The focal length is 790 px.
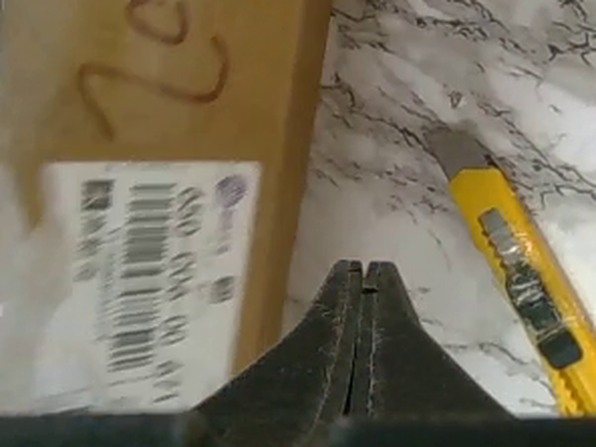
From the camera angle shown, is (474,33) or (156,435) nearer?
(156,435)

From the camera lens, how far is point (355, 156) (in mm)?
333

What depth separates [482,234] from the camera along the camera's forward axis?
11.99 inches

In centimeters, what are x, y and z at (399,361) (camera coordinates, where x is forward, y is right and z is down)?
(9.6, 1.2, 1.7)

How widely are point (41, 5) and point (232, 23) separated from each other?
0.162ft

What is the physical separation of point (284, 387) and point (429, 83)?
23.7cm

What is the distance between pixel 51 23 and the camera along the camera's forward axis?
17.4 centimetres

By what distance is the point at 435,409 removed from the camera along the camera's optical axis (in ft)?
0.268

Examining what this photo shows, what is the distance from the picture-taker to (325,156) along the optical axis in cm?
34.1

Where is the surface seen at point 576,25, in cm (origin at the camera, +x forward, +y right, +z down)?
(27.6, 10.2, -7.2)

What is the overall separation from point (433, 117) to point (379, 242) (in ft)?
0.193

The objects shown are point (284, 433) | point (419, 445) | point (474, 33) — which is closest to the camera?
point (419, 445)

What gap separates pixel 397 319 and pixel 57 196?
0.363 ft

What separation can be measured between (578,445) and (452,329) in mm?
298

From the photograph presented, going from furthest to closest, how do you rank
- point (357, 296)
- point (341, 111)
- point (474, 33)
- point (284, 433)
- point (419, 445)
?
point (341, 111) → point (474, 33) → point (357, 296) → point (284, 433) → point (419, 445)

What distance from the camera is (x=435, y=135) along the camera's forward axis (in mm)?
313

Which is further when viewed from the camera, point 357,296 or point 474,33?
point 474,33

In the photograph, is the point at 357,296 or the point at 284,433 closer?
the point at 284,433

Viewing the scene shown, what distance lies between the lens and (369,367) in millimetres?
96

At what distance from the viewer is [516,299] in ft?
0.979

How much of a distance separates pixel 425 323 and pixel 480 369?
1.15 inches

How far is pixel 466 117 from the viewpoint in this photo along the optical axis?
304 mm

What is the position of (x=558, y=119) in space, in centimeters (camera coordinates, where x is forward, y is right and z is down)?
(28.6, 9.8, -3.9)
